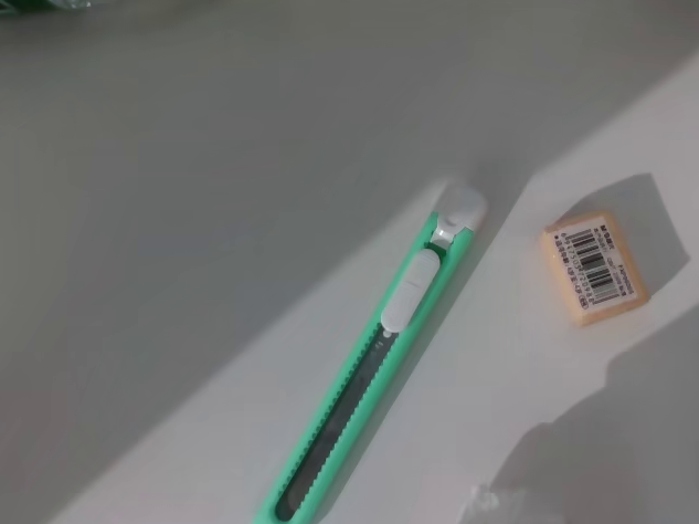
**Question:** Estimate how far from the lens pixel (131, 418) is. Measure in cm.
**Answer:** 22.3 cm.

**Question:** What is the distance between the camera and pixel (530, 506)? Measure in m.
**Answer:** 0.199 m.

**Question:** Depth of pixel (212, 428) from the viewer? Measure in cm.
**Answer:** 21.8 cm.

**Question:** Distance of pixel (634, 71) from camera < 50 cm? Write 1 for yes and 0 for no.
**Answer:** 1

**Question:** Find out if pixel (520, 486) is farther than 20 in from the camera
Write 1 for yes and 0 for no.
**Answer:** 0

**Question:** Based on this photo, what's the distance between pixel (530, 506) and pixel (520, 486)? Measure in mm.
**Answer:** 6 mm.

